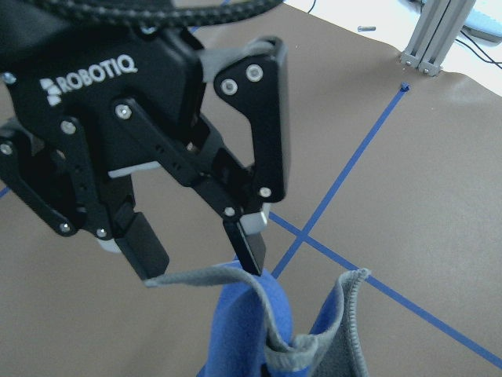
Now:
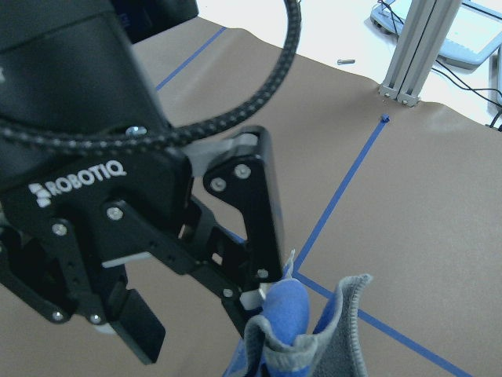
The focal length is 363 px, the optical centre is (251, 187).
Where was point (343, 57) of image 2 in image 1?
[363, 25]
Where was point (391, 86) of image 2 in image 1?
[413, 53]
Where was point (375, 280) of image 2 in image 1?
[383, 248]
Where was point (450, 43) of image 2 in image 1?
[477, 13]
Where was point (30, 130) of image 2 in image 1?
moved
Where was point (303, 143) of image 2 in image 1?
[320, 109]
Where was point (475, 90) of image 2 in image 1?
[498, 64]
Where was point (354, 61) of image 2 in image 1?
[374, 28]
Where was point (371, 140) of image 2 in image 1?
[389, 109]
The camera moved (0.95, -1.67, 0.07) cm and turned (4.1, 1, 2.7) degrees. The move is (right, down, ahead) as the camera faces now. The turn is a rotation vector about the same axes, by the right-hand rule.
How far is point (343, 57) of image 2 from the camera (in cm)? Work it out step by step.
In image 1: (363, 25)
Lens distortion: small
With the camera's turn undone = (363, 25) rotated by (-4.1, -1, -2.7) degrees = (346, 51)
Shift in y = 51 - 57 = -6 px, too small to triangulate
Depth by eye ≈ 82.7 cm
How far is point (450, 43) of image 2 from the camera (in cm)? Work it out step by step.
In image 1: (477, 13)
Lens distortion: small
With the camera's turn undone = (477, 13) rotated by (-4.1, -1, -2.7) degrees = (454, 36)
Shift in y = 36 - 43 = -7 px, too small to triangulate
Depth by eye ≈ 86.8 cm
